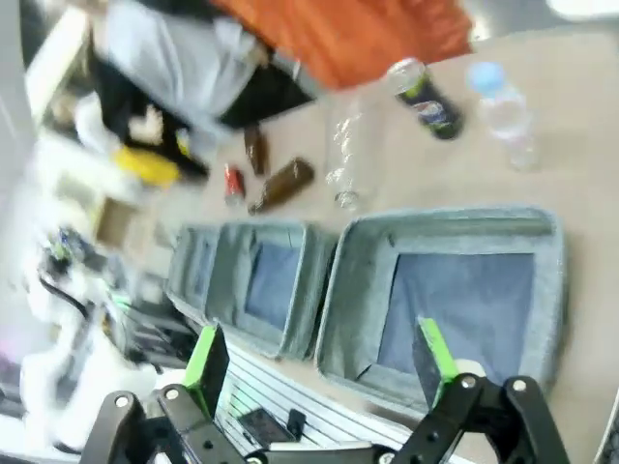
<question>How far back from the lens is pixel (513, 246)? Report lengths in centimetres. Digits only.</question>
<answer>36.5</answer>
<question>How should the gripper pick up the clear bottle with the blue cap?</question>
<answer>Grip it gently around the body so the thin plastic doesn't get crushed.</answer>
<question>In terms of distance to the camera, which is greater: the Can basket at pixel (444, 221) or pixel (22, 170)?</question>
<answer>pixel (22, 170)</answer>
<question>Is pixel (131, 236) less than 300 cm out from the lens? (Y/N)</question>
<answer>Y</answer>
<question>Which is farther away in this picture, the spot at pixel (427, 102) or pixel (132, 57)?</question>
<answer>pixel (132, 57)</answer>
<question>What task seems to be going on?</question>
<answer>Sorting drink containers into baskets</answer>
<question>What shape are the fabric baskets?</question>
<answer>Rectangular with rounded corners</answer>
